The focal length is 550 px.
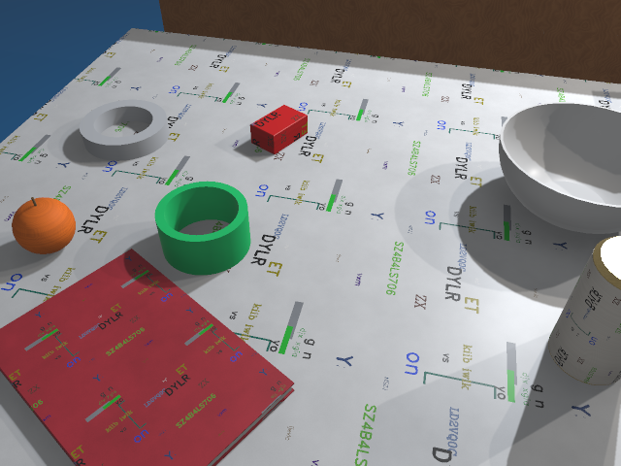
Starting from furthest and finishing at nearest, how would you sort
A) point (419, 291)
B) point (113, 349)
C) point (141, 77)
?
point (141, 77), point (419, 291), point (113, 349)

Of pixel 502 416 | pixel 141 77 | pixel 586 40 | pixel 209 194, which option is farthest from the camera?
pixel 586 40

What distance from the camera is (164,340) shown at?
49.4 centimetres

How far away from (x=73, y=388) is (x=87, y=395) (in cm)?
1.5

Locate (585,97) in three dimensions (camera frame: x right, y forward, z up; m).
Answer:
(0.416, 0.838, 0.205)

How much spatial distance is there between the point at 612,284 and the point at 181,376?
34.6 cm

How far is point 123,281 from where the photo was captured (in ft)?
1.788

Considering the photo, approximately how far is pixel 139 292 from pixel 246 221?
0.415 ft

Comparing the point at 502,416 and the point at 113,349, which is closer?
the point at 502,416

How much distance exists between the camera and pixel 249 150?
0.728 metres

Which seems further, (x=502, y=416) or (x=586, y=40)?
(x=586, y=40)

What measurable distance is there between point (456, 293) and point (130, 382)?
0.316m

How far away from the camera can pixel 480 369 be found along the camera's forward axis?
0.489 metres

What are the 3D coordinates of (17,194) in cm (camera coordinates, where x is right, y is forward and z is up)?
(-34.8, 65.9, 4.6)

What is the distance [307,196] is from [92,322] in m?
0.279

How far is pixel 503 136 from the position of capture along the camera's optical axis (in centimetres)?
61.6

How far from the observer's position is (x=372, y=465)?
0.426m

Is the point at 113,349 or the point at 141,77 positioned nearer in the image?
the point at 113,349

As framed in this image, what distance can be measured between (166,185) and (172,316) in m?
0.215

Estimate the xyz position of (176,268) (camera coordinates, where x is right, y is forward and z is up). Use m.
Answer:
(-0.139, 0.573, -0.037)

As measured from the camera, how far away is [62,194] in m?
0.660

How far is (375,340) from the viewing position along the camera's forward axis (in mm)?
511

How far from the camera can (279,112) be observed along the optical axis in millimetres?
743
